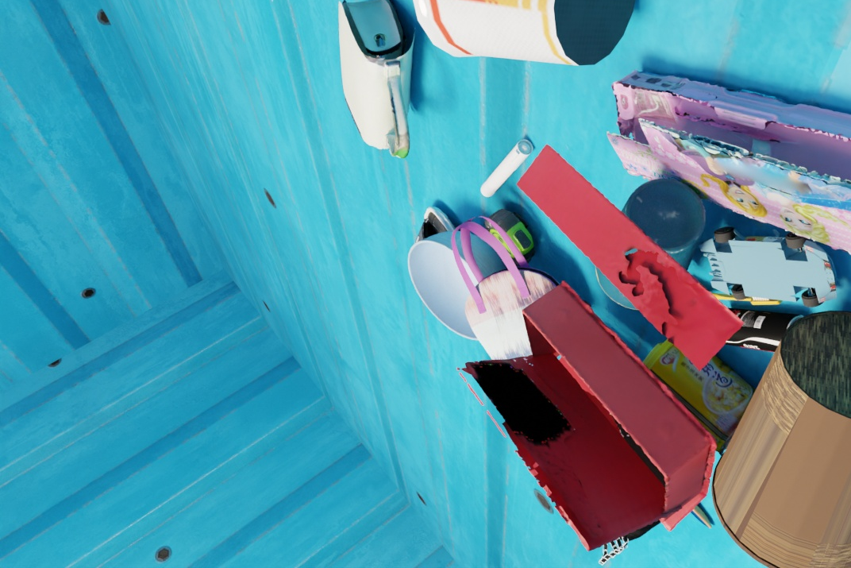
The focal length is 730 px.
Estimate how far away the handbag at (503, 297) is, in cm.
82.0
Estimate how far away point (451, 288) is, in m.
0.901
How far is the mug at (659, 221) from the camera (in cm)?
57.9
